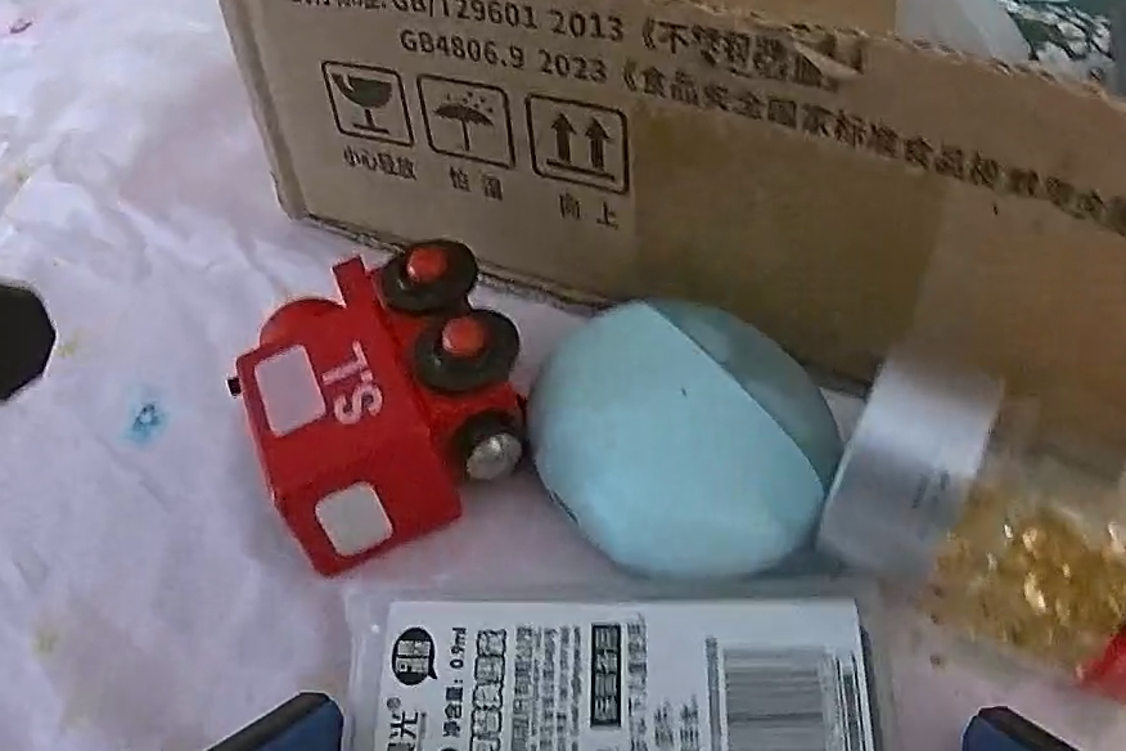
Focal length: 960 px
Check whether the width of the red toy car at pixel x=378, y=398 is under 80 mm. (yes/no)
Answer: Yes.
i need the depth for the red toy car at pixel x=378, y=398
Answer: Close to 155 mm.
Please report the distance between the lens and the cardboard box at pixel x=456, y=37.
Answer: The cardboard box at pixel x=456, y=37 sits about 156 mm away.
